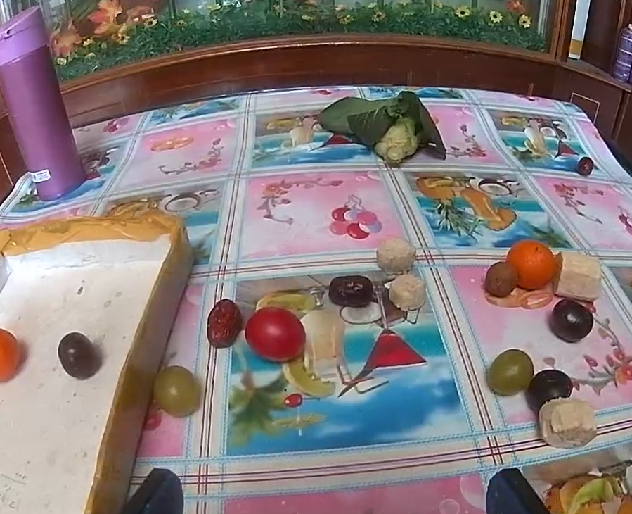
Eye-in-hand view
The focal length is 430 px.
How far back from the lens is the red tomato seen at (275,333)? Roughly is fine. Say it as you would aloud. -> Nine inches
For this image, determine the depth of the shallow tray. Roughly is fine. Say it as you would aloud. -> Nine inches
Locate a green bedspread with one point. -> Green bedspread not visible
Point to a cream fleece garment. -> Not in the image
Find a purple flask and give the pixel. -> (36,105)
